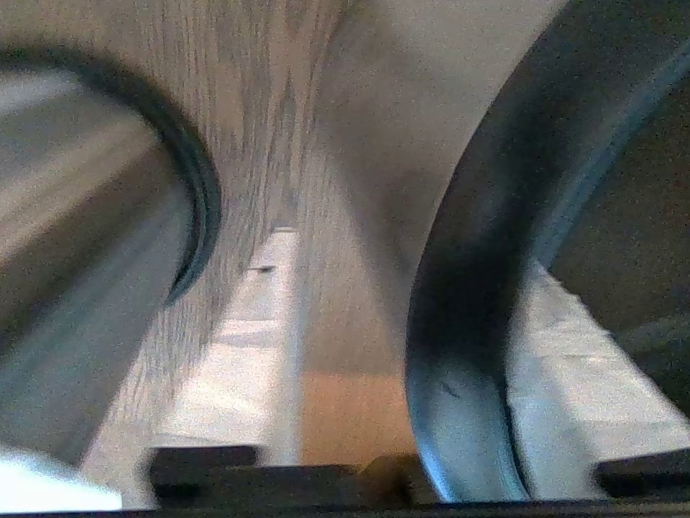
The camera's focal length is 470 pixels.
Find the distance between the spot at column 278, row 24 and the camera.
35.9 cm
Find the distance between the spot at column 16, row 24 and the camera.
33.9 cm
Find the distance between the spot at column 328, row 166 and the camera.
41.0 cm
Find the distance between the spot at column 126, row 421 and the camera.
49.7 cm
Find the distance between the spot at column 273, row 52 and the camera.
36.7 cm
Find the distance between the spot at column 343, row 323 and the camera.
48.0 cm
